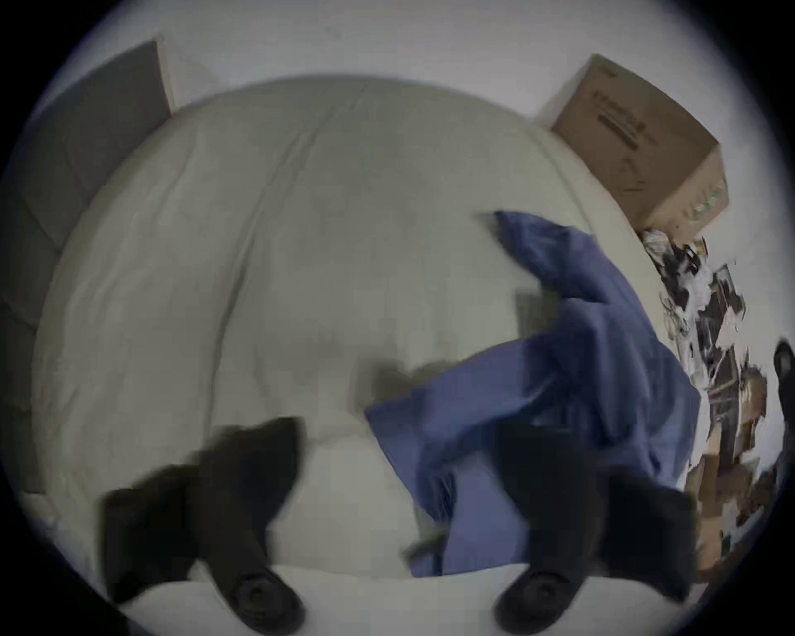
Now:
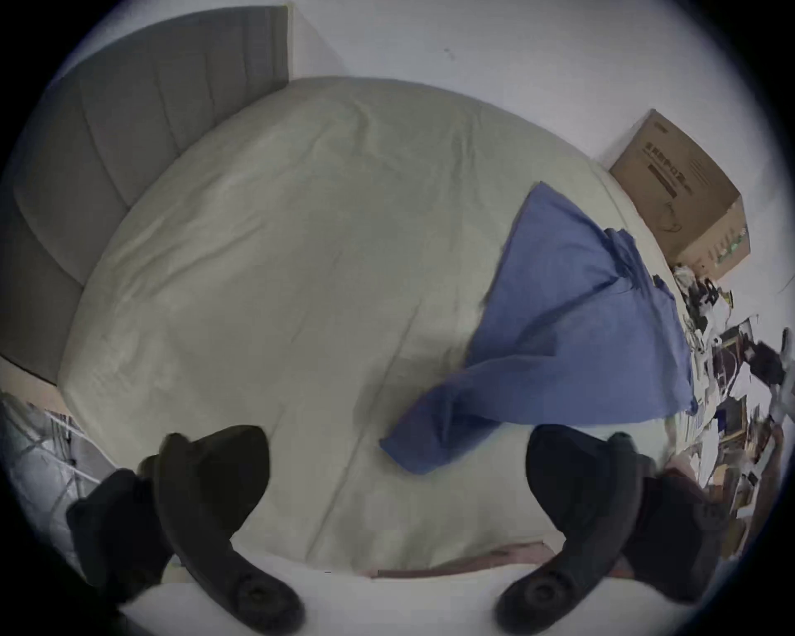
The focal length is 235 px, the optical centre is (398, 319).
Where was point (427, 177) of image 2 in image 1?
[203, 243]
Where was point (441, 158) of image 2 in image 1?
[239, 191]
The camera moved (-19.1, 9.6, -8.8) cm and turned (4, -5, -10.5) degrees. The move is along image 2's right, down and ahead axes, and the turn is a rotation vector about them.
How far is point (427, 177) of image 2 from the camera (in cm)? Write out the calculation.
Same point in image 1: (203, 243)
Lens distortion: too large to triangulate
Depth by eye: about 27.1 cm
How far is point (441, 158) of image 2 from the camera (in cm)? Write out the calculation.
Same point in image 1: (239, 191)
Lens distortion: too large to triangulate
Depth by eye: about 30.2 cm
